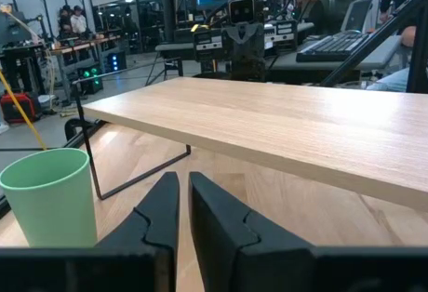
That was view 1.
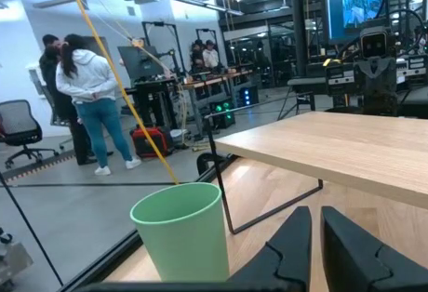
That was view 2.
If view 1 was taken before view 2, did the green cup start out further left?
yes
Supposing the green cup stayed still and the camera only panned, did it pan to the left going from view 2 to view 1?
no
